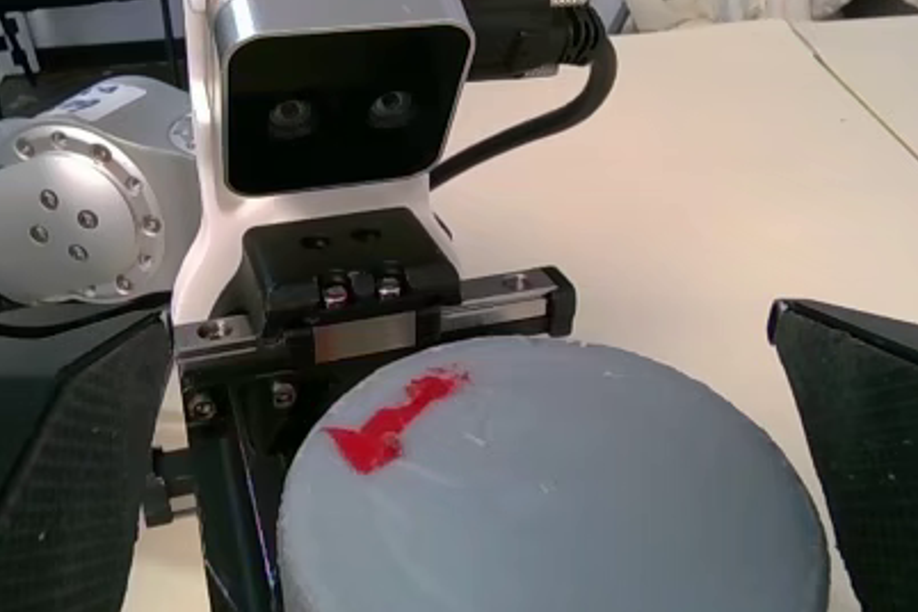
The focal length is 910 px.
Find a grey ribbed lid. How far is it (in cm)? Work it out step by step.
Location: (560, 604)
Endpoints: (282, 570), (827, 570)
Size in pixels = 827 − 282 = 545 px
True size ≈ 4.6 cm
Depth = focal length × true size ÷ size in pixels = 910 × 4.6 ÷ 545 = 7.7 cm
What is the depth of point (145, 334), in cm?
9.4
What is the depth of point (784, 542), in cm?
7.5
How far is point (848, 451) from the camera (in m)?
0.088
